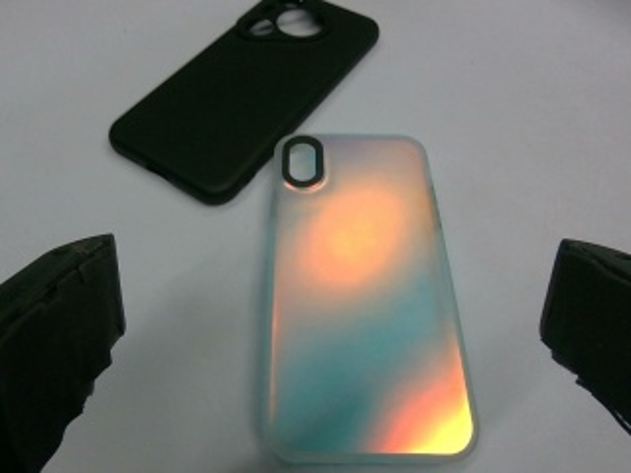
Input: What's the 3D distance the black phone case @ <243, 93> to the iridescent phone case @ <367, 300>?
Output: approx. 12.7 centimeters
Input: Distance of the iridescent phone case @ <367, 300> from the lens?
Output: approx. 17.6 centimeters
Input: distance from camera to the black phone case @ <243, 93>?
Output: approx. 22.5 centimeters
Input: What is the distance between the camera and the spot at pixel <75, 24>?
Output: approx. 26.3 centimeters
